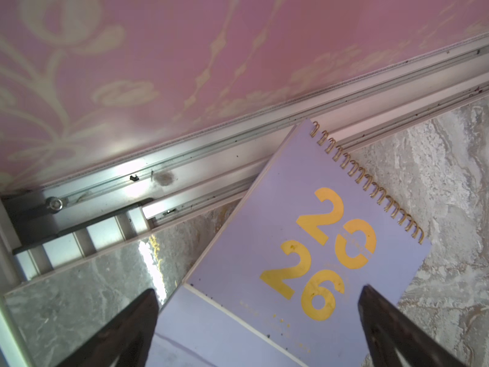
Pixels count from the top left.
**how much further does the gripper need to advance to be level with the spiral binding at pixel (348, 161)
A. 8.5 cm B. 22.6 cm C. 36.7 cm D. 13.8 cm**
A

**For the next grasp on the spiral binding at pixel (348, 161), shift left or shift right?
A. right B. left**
A

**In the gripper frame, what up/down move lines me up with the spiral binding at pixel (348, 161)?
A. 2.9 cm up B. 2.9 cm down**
A

